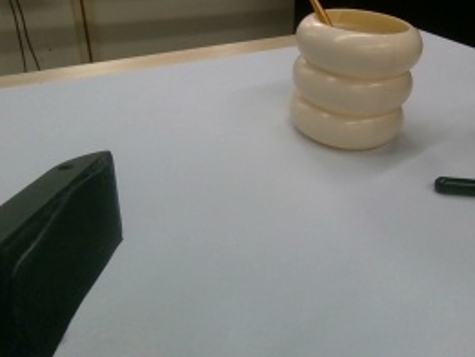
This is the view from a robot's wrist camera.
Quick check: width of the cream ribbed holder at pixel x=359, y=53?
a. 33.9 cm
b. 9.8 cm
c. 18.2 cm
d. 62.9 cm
b

